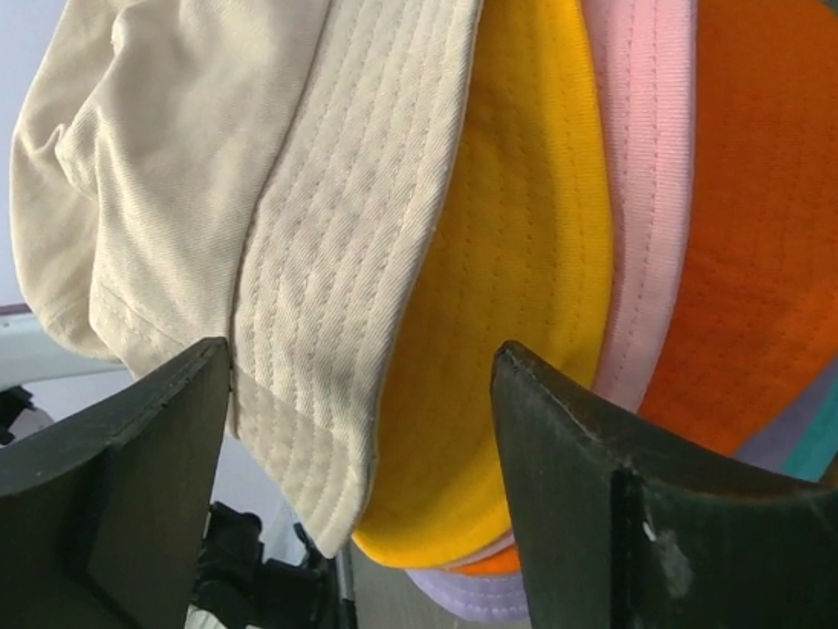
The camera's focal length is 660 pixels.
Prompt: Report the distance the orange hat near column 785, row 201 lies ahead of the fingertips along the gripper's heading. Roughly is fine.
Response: About 4 centimeters.

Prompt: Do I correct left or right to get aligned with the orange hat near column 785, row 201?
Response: Right.

